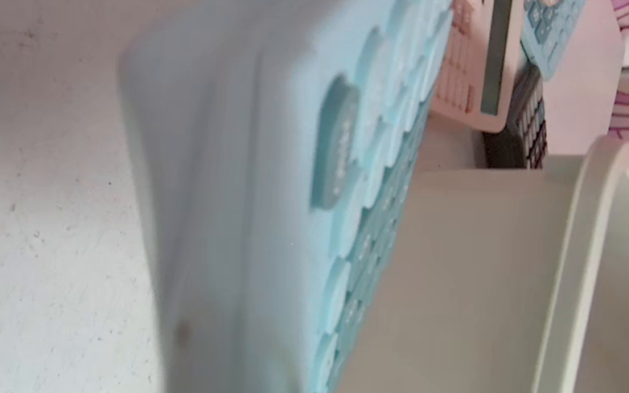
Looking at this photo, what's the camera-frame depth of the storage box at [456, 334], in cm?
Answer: 23.3 centimetres
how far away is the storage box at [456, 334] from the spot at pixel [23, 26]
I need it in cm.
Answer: 20.0 centimetres
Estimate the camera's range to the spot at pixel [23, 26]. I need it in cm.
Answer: 17.6 centimetres
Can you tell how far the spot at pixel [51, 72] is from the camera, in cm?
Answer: 18.4 centimetres
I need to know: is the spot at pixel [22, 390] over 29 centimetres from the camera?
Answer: nope
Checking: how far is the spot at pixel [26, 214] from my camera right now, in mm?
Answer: 183 millimetres
